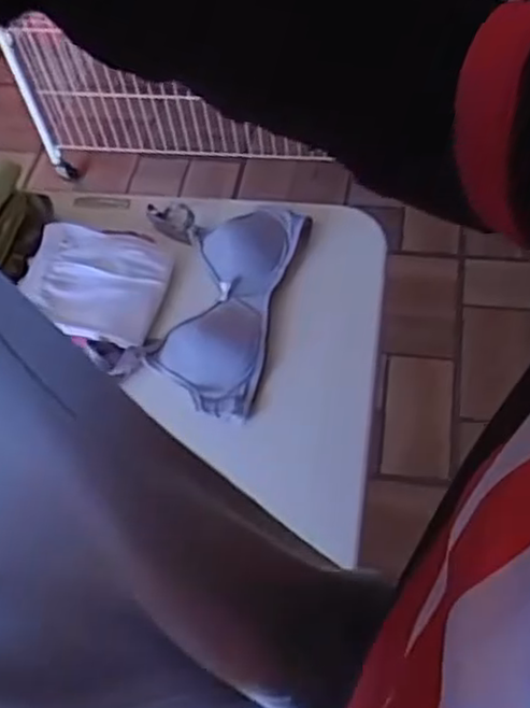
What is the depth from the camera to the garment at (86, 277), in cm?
87.0
